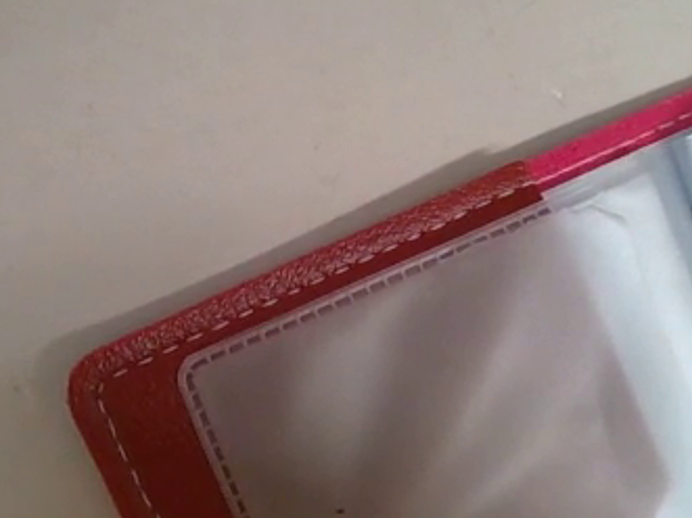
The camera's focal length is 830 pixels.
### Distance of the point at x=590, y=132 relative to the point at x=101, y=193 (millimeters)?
~58 mm

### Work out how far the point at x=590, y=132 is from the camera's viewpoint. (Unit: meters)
Depth: 0.103 m.

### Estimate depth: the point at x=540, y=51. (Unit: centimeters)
It's roughly 10.2 cm from the lens.

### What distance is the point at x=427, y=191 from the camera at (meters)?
I'd say 0.097 m.

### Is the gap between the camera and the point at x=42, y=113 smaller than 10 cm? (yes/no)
Yes.

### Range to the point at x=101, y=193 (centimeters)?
Approximately 8.7 cm.

